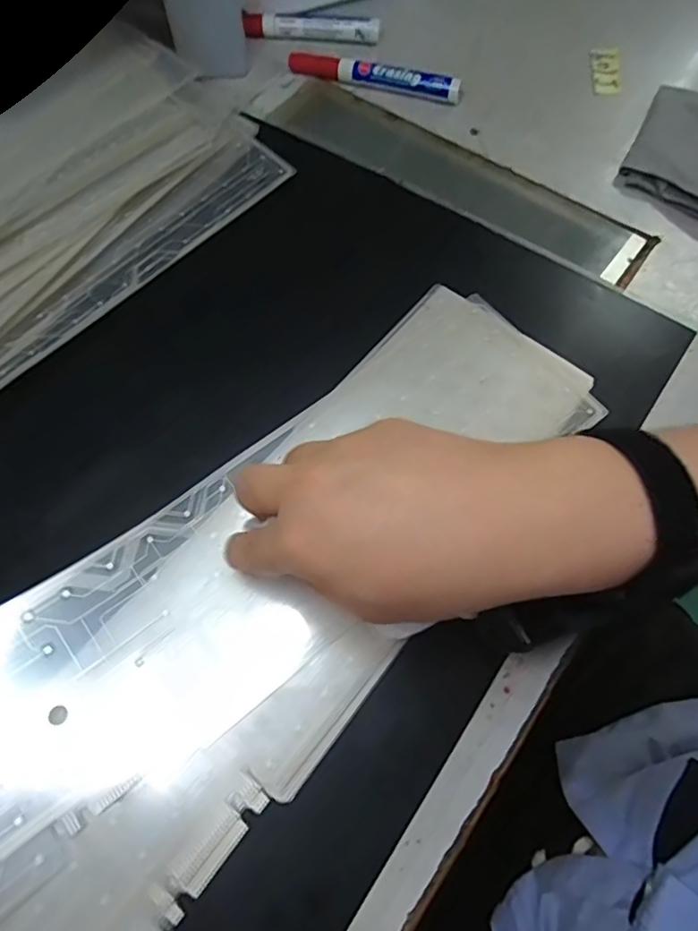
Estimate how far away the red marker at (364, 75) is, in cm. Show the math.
Opposite edges: (288, 59), (461, 93)
Actual span parallel to the image plane ≈ 14.1 cm
Apparent span = √((461 − 288)² + (93 − 59)²) = 176 px
Focal length ≈ 550 px
Distance = focal length × actual span / apparent span = 550 × 14.1 / 176 = 44.1 cm
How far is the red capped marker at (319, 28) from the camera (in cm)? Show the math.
Opposite edges: (243, 24), (379, 32)
Actual span parallel to the image plane ≈ 11.5 cm
Apparent span = √((379 − 243)² + (32 − 24)²) = 136 px
Distance = focal length × actual span / apparent span = 550 × 11.5 / 136 = 46.5 cm
